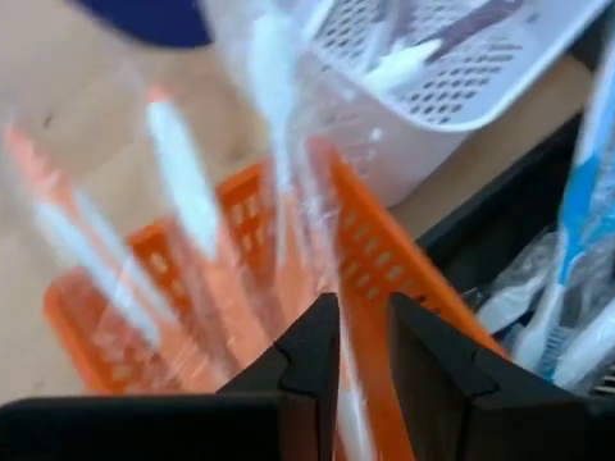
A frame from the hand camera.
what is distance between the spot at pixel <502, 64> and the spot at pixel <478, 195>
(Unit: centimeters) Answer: Approx. 13.8 centimeters
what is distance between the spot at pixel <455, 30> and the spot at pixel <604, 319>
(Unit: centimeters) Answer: Approx. 14.4 centimeters
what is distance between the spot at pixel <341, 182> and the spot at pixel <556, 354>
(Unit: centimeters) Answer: Approx. 11.7 centimeters
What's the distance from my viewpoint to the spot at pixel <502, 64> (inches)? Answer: Approx. 10.0 inches
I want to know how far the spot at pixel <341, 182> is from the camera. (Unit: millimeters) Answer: Approx. 156 millimeters
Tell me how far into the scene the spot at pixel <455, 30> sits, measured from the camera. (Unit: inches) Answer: Approx. 7.5 inches
